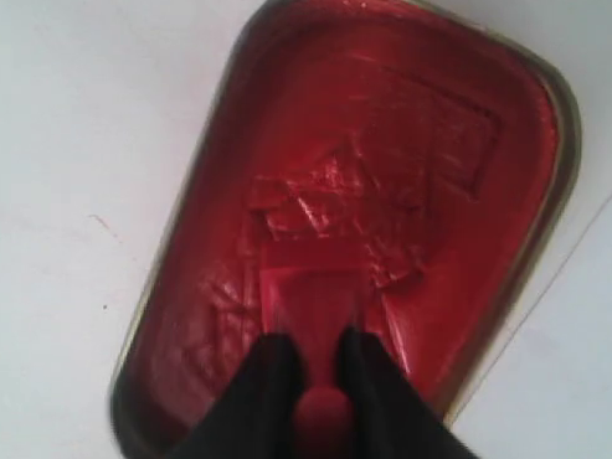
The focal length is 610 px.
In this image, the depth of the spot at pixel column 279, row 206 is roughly 5.9 inches.
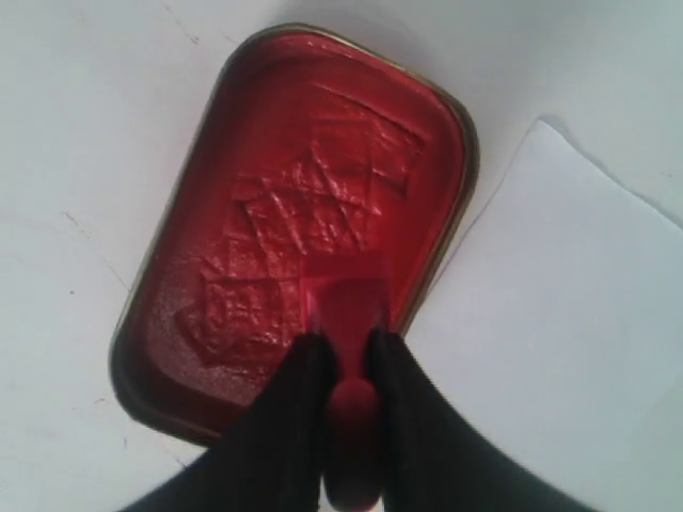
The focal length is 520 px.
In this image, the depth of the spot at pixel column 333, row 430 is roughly 3.8 inches.
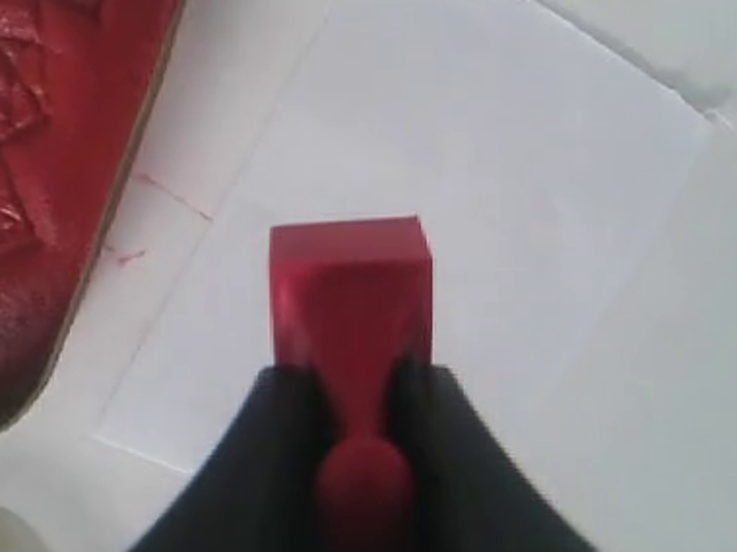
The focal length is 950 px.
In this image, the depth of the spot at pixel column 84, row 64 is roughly 8.0 inches.
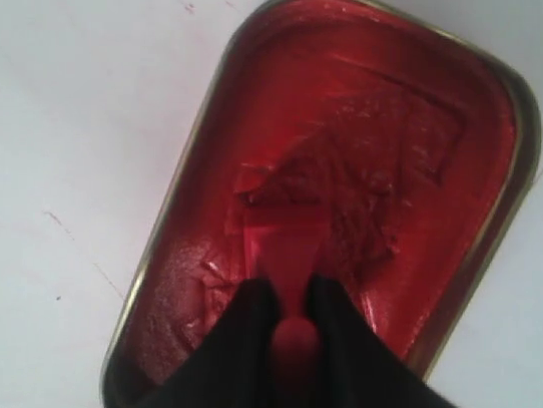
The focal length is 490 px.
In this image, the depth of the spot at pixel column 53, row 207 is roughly 5.5 inches.
